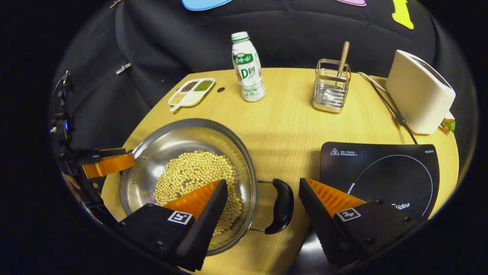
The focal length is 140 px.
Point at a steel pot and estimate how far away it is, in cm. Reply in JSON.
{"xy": [182, 148], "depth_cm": 27.4}
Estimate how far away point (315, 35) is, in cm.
47.6
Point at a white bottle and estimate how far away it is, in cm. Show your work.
Position in the image: (248, 67)
Edges: (234, 69), (260, 63)
Apparent span = sqrt((260 - 234)**2 + (69 - 63)**2) = 27 px
Actual span ~ 6.3 cm
Depth = focal length * actual span / apparent span = 140 * 6.3 / 27 = 32.7 cm
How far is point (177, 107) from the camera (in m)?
0.430
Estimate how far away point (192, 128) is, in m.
0.261
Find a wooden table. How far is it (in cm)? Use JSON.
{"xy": [283, 134], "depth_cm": 30.0}
